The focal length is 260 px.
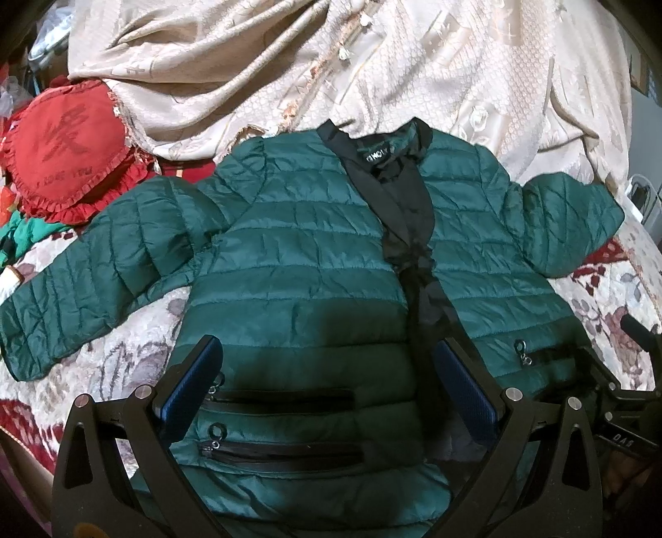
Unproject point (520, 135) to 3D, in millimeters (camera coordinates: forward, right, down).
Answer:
(312, 345, -243)

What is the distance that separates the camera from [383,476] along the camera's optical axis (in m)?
0.118

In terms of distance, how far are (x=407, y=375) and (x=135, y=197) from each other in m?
0.346

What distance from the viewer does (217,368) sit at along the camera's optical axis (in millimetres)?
100

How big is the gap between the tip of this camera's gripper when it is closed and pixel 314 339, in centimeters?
6.6

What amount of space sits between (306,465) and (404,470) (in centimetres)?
6.3

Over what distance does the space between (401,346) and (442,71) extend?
45.2 centimetres

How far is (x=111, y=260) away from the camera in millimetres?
209

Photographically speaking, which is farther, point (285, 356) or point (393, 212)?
point (393, 212)

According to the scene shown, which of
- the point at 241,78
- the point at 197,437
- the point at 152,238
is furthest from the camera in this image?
the point at 241,78

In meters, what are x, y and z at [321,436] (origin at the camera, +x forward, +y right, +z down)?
(0.140, -0.005, 0.107)

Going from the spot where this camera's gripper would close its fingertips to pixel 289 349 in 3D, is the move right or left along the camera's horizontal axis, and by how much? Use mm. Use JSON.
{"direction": "left", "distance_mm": 29}

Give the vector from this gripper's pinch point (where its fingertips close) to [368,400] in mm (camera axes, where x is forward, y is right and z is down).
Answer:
(25, 27, 53)

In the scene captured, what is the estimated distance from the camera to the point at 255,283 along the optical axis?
0.762ft

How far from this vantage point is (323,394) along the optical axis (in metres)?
0.161

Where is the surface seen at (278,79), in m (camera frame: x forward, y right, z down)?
(0.338, -0.085, -0.325)

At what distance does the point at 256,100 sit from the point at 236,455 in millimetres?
461

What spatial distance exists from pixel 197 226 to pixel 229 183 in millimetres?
95

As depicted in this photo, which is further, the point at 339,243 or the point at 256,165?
the point at 256,165

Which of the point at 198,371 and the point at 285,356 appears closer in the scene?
the point at 198,371

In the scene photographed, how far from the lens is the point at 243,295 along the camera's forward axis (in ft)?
0.725

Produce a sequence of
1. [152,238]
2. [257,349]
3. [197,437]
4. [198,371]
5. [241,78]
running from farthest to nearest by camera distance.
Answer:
1. [241,78]
2. [152,238]
3. [257,349]
4. [197,437]
5. [198,371]

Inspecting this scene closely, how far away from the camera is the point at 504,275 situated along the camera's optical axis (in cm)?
26.4

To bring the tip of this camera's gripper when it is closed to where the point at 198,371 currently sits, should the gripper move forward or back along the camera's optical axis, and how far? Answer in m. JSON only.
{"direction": "back", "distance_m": 0.048}

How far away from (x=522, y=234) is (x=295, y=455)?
38.3 centimetres

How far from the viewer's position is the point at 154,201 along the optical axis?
0.243 m

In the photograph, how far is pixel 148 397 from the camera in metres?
0.061
